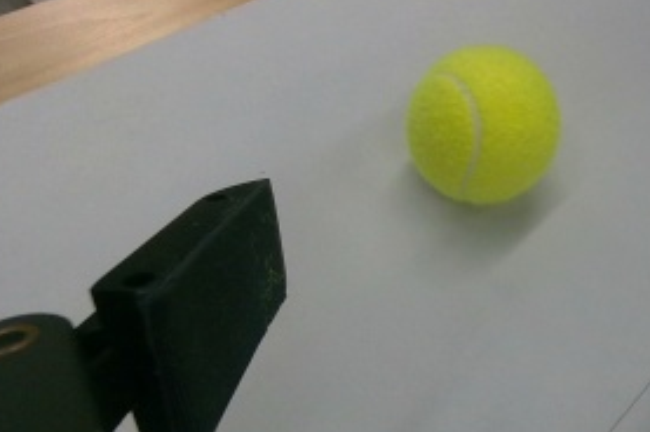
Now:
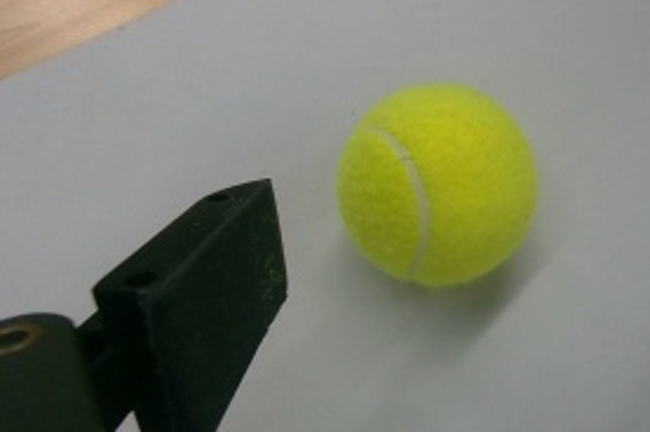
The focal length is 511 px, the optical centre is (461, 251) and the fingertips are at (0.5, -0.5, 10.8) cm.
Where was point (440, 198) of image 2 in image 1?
[490, 120]
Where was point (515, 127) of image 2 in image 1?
[545, 79]
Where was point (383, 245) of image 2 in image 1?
[445, 158]
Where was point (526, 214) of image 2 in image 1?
[552, 143]
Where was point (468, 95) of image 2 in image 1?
[510, 52]
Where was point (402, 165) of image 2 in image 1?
[462, 96]
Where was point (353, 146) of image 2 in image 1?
[422, 87]
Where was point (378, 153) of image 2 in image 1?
[445, 88]
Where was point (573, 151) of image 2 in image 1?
[588, 118]
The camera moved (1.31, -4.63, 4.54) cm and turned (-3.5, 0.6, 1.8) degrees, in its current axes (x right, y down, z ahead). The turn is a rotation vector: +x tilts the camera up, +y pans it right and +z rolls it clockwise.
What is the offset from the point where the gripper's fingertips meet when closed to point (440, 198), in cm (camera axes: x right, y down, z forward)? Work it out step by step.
Same point in image 1: (490, 120)
Lens distortion: small
Without the rotation = (490, 120) rotated by (3.5, -0.6, -1.8) degrees = (480, 85)
Disparity in y = 85 - 198 = -113 px
Pixels from centre = 85 - 251 = -166 px
Depth = (focal length · move down - pixels from centre · move ahead) / disparity = (511 · (-4.63) - (-166) · 4.54) / (-113) = (-2365.93 - (-753.64)) / (-113) = -1612.29 / (-113) = 14.3 cm
Right of the camera = (x - centre x) · depth / focal length = (440 - 461) · 14.3 / 511 = -0.6 cm
Down from the camera = (y - centre y) · depth / focal length = (198 - 251) · 14.3 / 511 = -1.5 cm
Offset = (right, down, depth) - fingertips = (-0.6, -1.5, 14.3) - (0.5, -0.5, 10.8) = (-1.1, -1.0, 3.5) cm
If I closed now, would that point be between the fingertips? no
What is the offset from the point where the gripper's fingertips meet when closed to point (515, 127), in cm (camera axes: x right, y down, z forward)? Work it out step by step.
Same point in image 1: (545, 79)
Lens distortion: small
Without the rotation = (545, 79) rotated by (3.5, -0.6, -1.8) degrees = (535, 41)
Disparity in y = 41 - 127 = -86 px
Pixels from centre = 41 - 251 = -210 px
Depth = (focal length · move down - pixels from centre · move ahead) / disparity = (511 · (-4.63) - (-210) · 4.54) / (-86) = (-2365.93 - (-953.4)) / (-86) = -1412.53 / (-86) = 16.4 cm
Right of the camera = (x - centre x) · depth / focal length = (515 - 461) · 16.4 / 511 = 1.7 cm
Down from the camera = (y - centre y) · depth / focal length = (127 - 251) · 16.4 / 511 = -4.0 cm
Offset = (right, down, depth) - fingertips = (1.7, -4.0, 16.4) - (0.5, -0.5, 10.8) = (1.2, -3.5, 5.6) cm
If I closed now, would that point be between the fingertips? no
